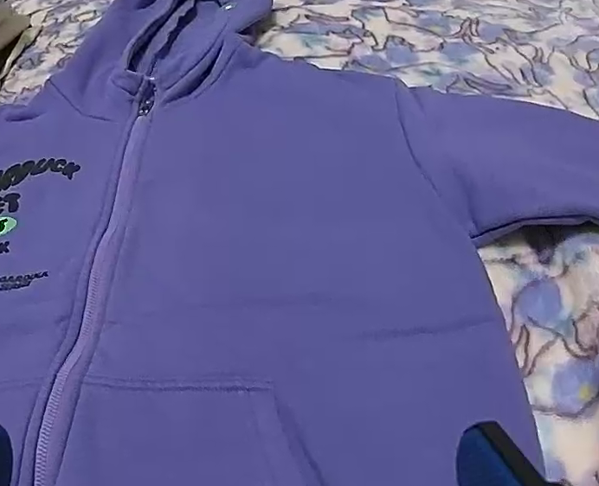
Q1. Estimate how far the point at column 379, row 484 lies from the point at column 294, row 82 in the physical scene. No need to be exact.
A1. I'd say 364 mm.

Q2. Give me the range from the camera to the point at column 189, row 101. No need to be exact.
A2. Close to 473 mm.

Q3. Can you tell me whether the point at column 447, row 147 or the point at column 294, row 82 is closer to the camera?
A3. The point at column 447, row 147 is closer.

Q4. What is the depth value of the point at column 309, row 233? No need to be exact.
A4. It's 348 mm away.

